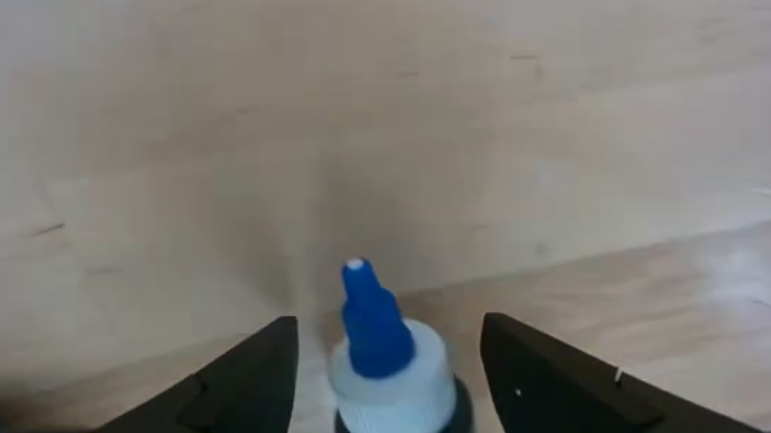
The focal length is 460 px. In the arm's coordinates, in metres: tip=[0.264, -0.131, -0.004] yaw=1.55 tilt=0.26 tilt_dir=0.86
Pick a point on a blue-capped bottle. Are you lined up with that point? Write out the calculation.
Blue-capped bottle: pixel (405, 413)
Where the gripper would land: (396, 332)
Gap right in the image ≈ -0.005 m
Gap up in the image ≈ 0.000 m
Image right, in the arm's axes = (cos(yaw), sin(yaw)) = (cos(1.55), sin(1.55)) = (0.021, 1.000)
Image up, in the arm's axes = (-sin(yaw), cos(yaw)) = (-1.000, 0.021)
Move = gap right * image right + gap up * image up = -0.005 * (0.021, 1.000) + 0.000 * (-1.000, 0.021) = (0.000, -0.005) m
Target = tip + move = (0.264, -0.131) + (0.000, -0.005) = (0.264, -0.136) m
Distance to move = sqrt(0.000^2 + (-0.005)^2) = 0.005 m
Lined up (within 0.02 m)? 0.005 < 0.02, so yes
